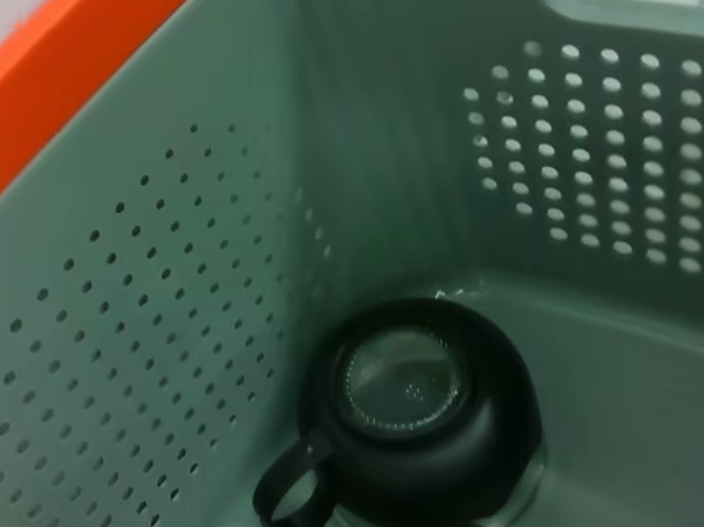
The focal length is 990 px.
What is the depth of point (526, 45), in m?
0.267
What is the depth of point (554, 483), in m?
0.312
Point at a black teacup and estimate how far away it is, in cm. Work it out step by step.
Pixel: (415, 413)
Opposite edges: (299, 423), (538, 411)
Apparent size = √((538 - 299)² + (423 - 411)²) = 239 px
Real size ≈ 7.2 cm
Depth = focal length × real size / apparent size = 990 × 7.2 / 239 = 29.8 cm
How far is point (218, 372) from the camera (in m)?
0.312
